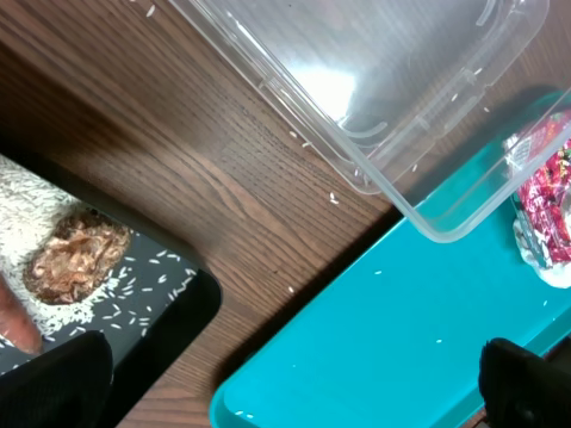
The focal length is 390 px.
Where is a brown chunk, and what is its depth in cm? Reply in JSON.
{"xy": [72, 264], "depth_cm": 21.8}
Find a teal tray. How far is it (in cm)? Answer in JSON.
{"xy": [368, 364], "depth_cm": 37.6}
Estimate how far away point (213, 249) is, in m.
0.273
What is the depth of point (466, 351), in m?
0.421
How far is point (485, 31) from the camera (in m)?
0.271
